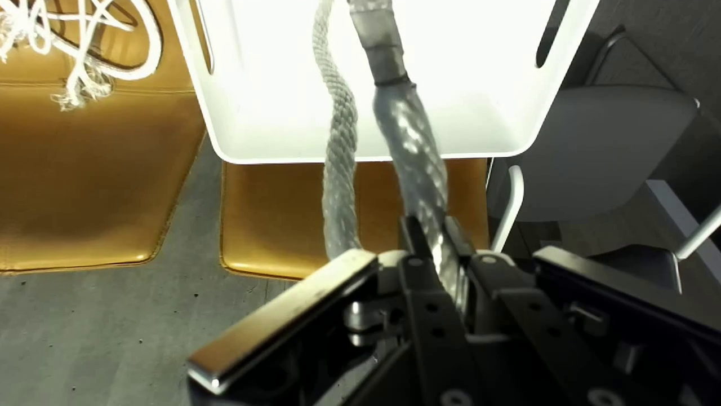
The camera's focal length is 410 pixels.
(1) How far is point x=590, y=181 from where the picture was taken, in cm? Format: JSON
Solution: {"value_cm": 119.9}
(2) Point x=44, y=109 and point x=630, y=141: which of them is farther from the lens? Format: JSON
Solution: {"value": "point x=630, y=141"}
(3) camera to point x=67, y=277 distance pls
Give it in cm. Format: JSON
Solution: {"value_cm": 57.7}
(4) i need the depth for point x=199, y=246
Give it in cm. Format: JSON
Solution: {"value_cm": 63.1}
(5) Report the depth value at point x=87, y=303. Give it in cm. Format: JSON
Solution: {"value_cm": 55.6}
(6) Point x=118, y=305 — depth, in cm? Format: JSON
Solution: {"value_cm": 55.9}
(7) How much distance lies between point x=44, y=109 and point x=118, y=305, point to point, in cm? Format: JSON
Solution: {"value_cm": 28.2}
